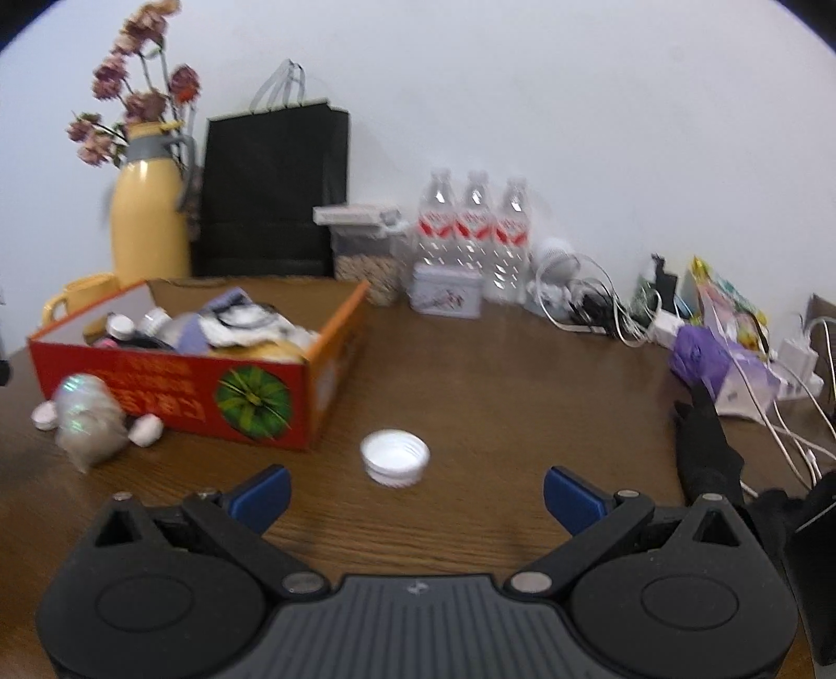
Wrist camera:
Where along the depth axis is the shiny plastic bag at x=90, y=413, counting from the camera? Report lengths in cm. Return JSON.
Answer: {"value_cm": 19.5}
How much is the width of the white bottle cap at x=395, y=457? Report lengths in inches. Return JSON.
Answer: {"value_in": 1.8}
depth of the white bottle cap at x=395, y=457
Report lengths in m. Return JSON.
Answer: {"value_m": 0.244}
